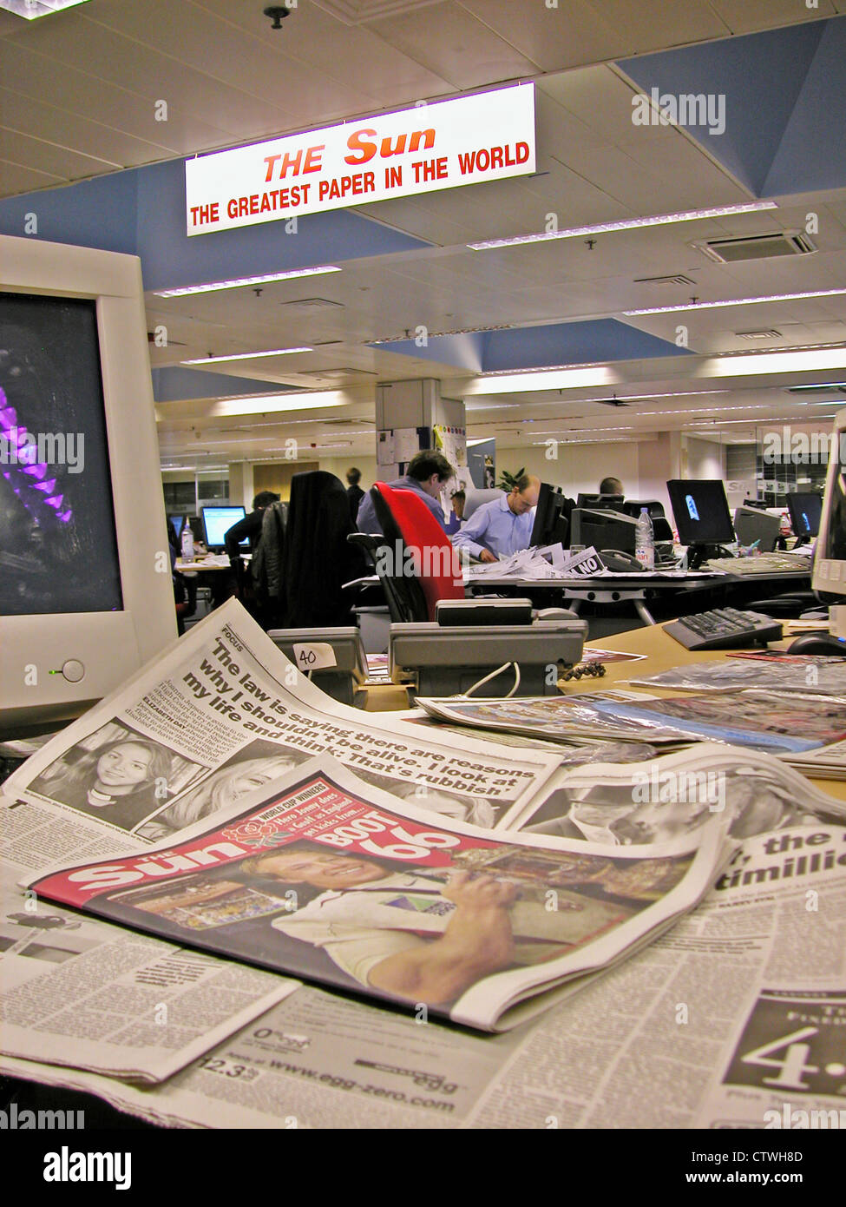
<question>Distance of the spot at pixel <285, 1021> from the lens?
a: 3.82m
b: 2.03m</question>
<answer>b</answer>
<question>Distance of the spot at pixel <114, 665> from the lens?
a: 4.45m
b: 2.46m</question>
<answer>b</answer>
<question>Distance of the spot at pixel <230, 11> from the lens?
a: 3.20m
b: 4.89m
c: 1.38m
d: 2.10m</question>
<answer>b</answer>
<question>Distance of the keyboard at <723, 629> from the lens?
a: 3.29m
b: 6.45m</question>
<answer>a</answer>
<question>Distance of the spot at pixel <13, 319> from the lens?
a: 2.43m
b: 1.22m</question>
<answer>a</answer>
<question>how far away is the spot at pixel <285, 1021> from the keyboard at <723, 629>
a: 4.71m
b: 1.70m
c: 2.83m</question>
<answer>b</answer>
